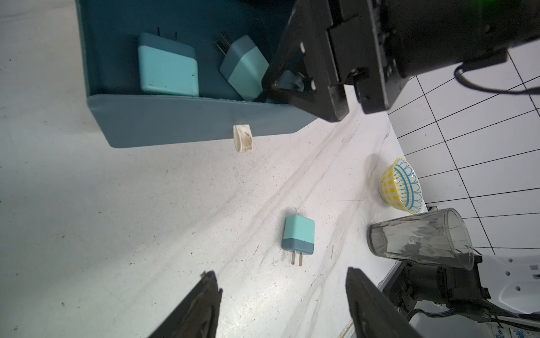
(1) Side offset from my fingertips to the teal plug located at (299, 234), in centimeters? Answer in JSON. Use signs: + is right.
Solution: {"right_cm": 2.9}
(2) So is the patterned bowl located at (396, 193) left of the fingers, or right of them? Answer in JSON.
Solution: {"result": "right"}
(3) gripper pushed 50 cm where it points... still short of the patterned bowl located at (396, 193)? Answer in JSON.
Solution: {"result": false}
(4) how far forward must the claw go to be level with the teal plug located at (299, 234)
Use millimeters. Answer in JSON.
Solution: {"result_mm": 136}
